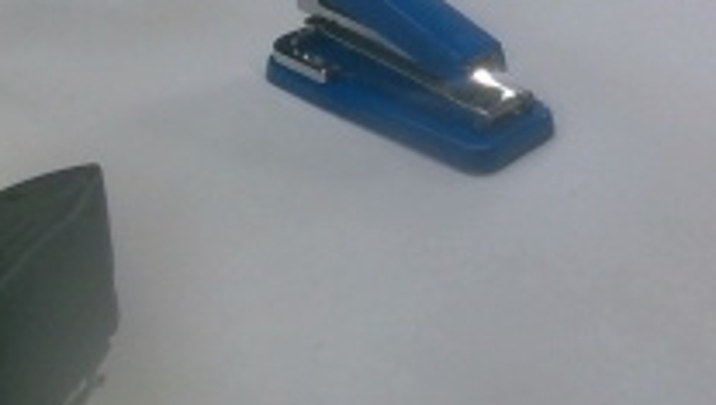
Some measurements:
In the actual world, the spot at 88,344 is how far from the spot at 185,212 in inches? Around 7.2 inches.
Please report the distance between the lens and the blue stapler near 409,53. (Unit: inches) 11.4 inches.
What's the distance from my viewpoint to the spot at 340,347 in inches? Its depth is about 8.2 inches.
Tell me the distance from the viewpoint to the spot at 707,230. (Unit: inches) It's 9.4 inches away.
